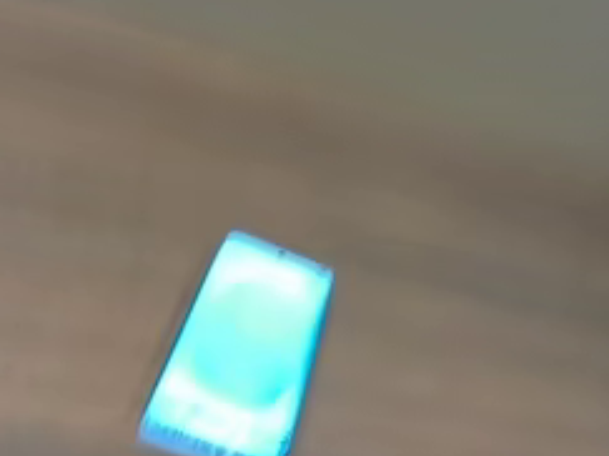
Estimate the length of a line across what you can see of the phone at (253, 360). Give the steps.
True span ≈ 6.5 cm
Edges: (182, 333), (306, 381)
Span in pixels = √((306 - 182)² + (381 - 333)²) = 133 px
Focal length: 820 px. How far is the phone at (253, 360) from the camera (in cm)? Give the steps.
Distance = focal length · true span / span in pixels = 820 · 6.5 / 133 = 40.1 cm
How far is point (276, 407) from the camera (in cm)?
38.3
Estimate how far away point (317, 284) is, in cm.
45.8
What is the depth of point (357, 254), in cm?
50.1
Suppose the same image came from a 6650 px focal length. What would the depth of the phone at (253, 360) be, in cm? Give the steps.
Distance = focal length · true span / span in pixels = 6650 · 6.5 / 133 = 325.0 cm
